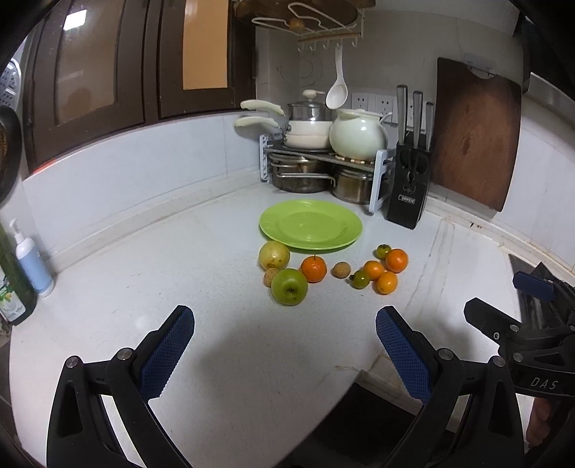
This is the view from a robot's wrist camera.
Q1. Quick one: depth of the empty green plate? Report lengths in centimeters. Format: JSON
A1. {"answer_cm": 48.3}

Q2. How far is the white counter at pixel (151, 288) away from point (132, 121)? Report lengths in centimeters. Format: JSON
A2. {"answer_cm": 44.8}

